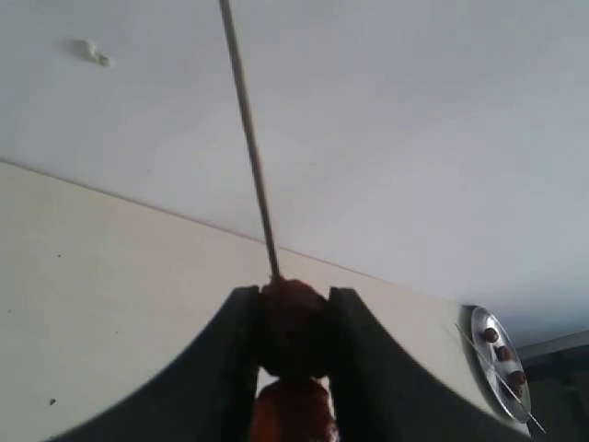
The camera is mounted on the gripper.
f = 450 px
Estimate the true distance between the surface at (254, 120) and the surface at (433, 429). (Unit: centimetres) 28.2
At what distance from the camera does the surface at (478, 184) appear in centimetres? 45.5
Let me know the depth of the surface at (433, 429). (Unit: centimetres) 6.1
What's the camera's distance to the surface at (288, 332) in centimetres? 10.6
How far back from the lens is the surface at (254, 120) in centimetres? 32.5
